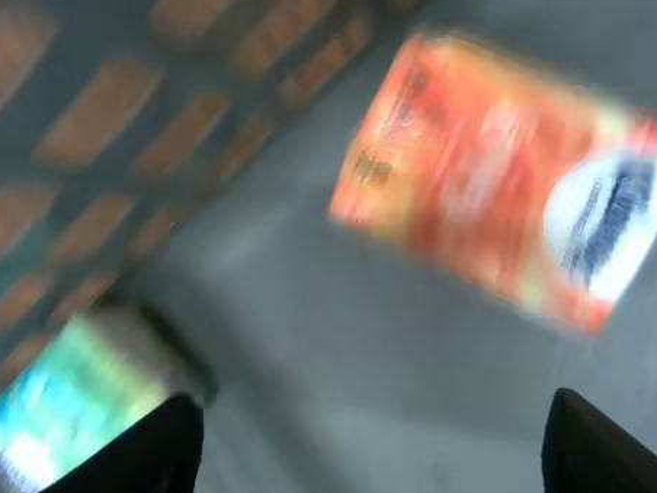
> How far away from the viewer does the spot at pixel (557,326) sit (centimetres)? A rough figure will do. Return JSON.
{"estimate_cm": 14}
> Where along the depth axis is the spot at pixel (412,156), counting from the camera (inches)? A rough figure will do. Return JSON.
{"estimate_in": 5}
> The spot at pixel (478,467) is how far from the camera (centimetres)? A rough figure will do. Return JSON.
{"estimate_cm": 15}
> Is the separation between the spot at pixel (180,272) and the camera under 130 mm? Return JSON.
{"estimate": false}
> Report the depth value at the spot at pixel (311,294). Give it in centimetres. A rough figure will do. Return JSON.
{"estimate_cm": 16}
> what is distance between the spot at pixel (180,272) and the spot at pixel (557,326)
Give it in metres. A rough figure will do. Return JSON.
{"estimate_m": 0.12}
